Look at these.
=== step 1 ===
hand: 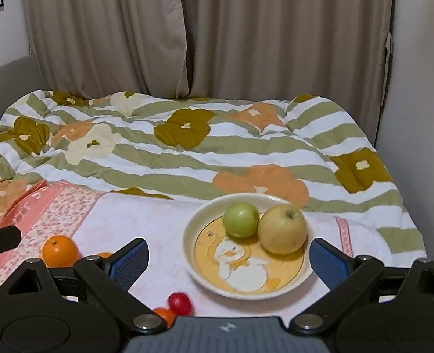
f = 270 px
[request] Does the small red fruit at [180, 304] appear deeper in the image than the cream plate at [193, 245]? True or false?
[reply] False
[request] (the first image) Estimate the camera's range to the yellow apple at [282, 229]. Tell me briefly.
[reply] The camera is 35.2 cm from the yellow apple at [282, 229].
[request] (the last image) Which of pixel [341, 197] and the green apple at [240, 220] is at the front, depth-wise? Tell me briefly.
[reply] The nearer one is the green apple at [240, 220].
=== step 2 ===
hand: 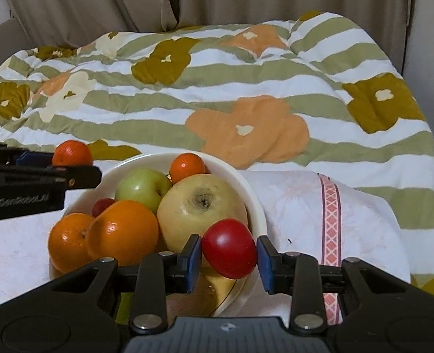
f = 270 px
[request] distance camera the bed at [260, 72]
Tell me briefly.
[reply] Its depth is about 68.6 cm.
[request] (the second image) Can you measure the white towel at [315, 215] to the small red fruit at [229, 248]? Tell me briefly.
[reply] The distance is about 13.4 cm.
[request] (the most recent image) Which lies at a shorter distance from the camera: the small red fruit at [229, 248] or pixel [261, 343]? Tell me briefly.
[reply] Pixel [261, 343], it seems.
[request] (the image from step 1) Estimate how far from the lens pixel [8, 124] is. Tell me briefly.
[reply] It's about 107.1 cm away.
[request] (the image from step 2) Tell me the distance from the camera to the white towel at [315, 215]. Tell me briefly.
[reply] I'd say 23.7 cm.
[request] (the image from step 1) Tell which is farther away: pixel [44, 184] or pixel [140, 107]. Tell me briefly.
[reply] It would be pixel [140, 107].
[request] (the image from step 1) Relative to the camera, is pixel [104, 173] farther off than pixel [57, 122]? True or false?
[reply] False
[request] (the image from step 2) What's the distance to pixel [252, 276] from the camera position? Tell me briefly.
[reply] 18.0 cm.
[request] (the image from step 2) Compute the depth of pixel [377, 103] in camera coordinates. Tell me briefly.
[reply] 56.9 cm, roughly.
